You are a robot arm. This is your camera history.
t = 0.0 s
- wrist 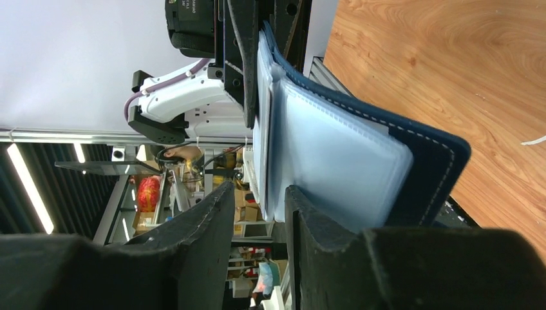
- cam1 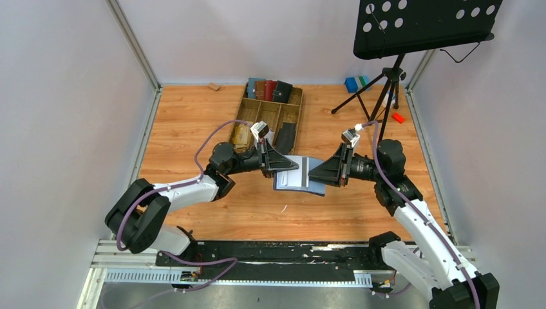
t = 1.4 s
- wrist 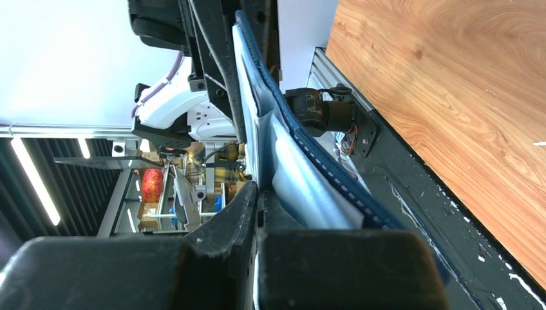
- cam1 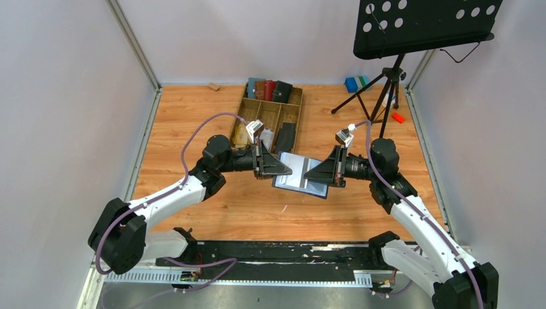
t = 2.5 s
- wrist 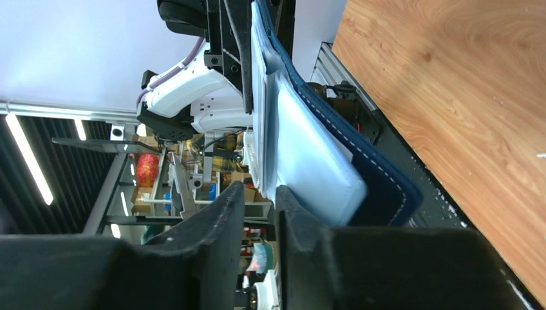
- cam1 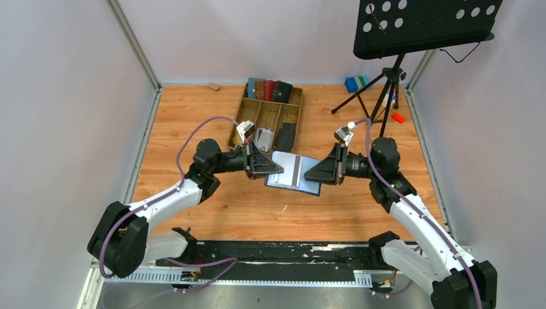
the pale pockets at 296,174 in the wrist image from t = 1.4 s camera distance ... 4 in
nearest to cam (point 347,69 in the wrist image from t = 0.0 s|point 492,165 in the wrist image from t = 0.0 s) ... point 492,165 in the wrist image from t = 0.0 s
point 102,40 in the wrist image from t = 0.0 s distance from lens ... 27 in
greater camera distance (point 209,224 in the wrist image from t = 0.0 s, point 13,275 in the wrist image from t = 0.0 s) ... point 209,224 in the wrist image from t = 0.0 s
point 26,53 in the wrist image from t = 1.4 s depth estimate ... 27 in
